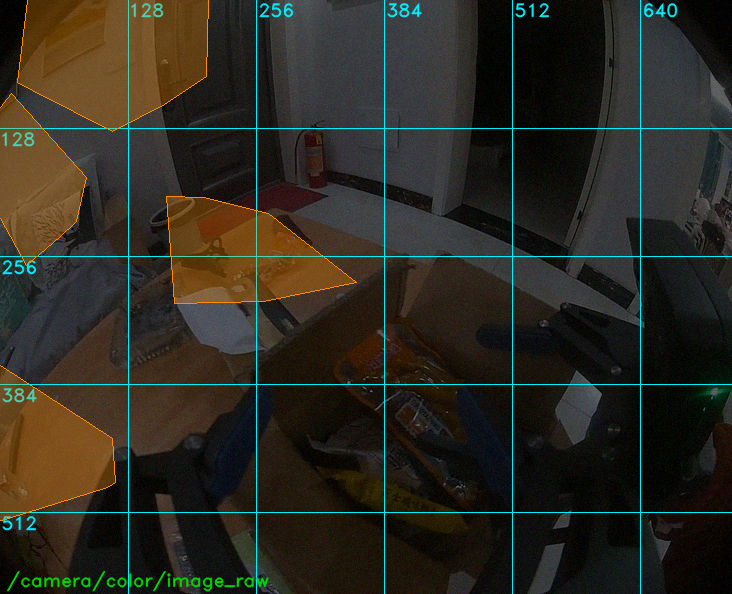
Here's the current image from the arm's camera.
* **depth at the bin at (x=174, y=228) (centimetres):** 110.4
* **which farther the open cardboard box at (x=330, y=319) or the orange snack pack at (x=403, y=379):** orange snack pack
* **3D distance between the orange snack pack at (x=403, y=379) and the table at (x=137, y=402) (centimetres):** 36.3
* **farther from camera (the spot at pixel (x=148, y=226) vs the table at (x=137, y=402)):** spot at pixel (x=148, y=226)
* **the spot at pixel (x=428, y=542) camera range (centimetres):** 18.0
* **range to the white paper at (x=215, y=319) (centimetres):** 28.0
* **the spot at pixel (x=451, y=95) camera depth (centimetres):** 107.9
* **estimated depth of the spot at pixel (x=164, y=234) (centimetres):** 110.5
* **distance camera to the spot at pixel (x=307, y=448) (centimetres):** 20.9
